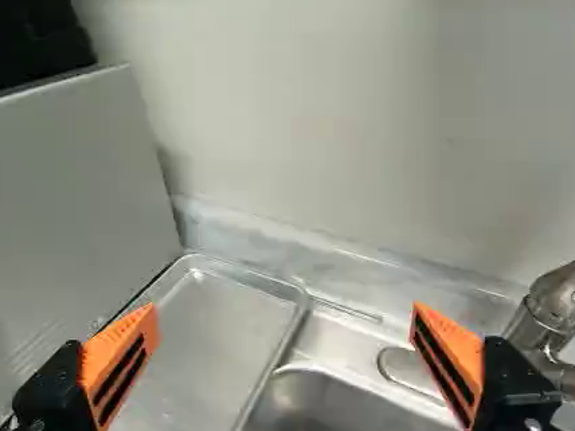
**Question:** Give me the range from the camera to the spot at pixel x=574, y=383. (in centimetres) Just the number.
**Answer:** 23.3

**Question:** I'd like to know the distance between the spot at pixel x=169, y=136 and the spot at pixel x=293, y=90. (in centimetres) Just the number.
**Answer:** 22.4

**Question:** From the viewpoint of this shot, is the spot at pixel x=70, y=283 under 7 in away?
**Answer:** no

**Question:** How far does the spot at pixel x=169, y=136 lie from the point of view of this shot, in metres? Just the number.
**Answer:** 0.506

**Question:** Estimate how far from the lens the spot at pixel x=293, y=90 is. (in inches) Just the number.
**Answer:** 15.4

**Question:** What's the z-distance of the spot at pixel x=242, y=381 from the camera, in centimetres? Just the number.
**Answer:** 38.6

